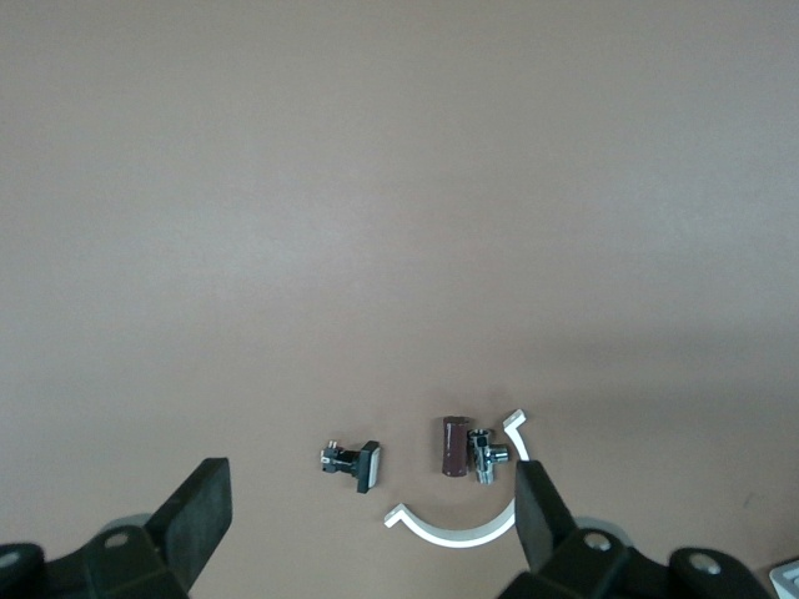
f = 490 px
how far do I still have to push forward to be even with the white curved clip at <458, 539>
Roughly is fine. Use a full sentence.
The approach depth from the fingertips to the white curved clip at <458, 539> is about 36 centimeters.
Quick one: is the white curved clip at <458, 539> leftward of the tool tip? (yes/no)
no
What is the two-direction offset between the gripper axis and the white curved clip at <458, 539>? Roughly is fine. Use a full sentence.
It's 7 centimeters to the right and 24 centimeters down in the gripper's frame.
